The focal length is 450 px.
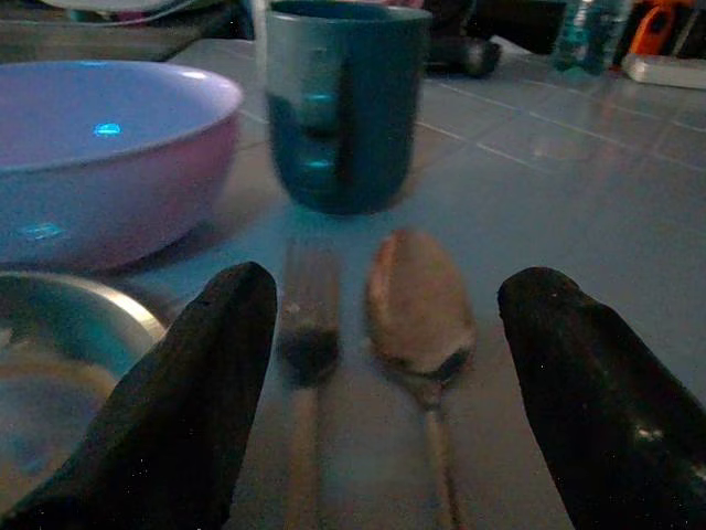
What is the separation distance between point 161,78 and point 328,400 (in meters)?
0.171

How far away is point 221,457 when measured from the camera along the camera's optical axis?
0.069m

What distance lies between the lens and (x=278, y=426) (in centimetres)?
12.7

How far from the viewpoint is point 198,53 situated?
19.67 inches

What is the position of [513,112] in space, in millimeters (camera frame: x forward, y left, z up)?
(378, -136, 126)

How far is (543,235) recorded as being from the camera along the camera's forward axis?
22.0 cm

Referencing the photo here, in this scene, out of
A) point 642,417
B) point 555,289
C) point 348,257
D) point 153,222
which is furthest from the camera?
point 348,257

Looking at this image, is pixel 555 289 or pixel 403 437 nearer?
pixel 555 289

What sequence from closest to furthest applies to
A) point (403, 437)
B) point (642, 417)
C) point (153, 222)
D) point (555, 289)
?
point (642, 417)
point (555, 289)
point (403, 437)
point (153, 222)

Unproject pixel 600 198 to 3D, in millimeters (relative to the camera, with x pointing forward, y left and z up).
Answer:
(257, -143, 36)

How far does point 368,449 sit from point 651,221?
20.6 cm

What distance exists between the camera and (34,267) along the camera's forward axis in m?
0.140

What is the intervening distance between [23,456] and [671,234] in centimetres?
27.8

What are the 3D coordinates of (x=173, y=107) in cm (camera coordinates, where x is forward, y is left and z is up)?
(21.0, 8.6, 7.2)

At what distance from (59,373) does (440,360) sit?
0.376ft

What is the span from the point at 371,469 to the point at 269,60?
0.158 m

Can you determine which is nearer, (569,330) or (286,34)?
(569,330)

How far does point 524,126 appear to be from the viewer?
0.351 meters

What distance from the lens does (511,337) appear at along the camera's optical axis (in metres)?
0.095

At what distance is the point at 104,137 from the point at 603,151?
1.044 feet

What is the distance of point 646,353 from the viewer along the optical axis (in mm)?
66

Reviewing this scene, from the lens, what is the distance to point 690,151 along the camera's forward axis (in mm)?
325

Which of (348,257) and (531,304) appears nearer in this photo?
(531,304)
